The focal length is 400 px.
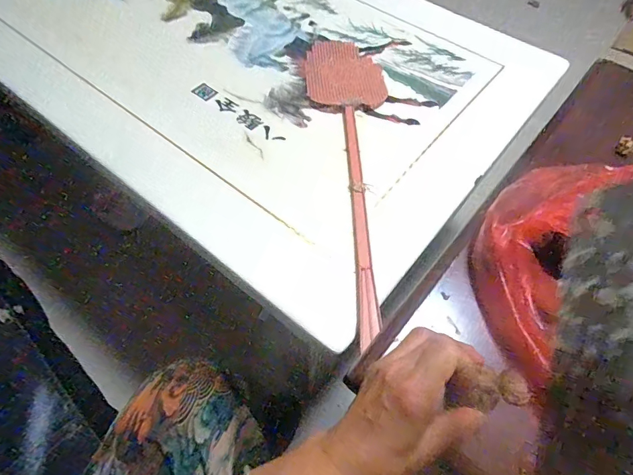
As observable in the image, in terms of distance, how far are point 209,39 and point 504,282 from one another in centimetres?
60.3

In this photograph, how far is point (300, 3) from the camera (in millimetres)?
736

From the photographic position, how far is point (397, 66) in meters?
0.65

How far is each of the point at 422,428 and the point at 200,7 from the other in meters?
0.76

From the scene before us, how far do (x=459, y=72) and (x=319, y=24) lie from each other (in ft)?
0.83

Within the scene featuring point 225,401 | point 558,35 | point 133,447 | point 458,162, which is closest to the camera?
point 133,447

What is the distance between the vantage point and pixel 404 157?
1.806ft

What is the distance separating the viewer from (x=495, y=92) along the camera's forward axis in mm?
622

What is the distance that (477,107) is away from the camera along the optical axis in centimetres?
60.6

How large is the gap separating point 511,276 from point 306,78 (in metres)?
0.43

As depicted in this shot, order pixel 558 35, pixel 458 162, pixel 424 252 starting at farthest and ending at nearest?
pixel 558 35 > pixel 458 162 > pixel 424 252

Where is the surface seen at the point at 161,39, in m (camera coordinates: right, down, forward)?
(-0.260, -0.334, 0.681)

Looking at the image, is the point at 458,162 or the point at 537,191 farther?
the point at 458,162

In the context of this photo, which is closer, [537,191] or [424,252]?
[537,191]

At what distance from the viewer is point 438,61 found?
661 millimetres

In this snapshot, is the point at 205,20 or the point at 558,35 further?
the point at 558,35

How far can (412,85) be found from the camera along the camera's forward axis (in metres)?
0.63

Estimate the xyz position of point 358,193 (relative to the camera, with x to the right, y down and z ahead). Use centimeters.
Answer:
(5.2, -5.5, 50.4)

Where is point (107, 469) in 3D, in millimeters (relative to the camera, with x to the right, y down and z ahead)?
(-168, 186, 324)

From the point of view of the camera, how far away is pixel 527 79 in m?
0.64

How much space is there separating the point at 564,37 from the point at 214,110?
162.5cm

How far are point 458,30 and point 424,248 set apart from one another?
464 millimetres

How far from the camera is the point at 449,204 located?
519mm
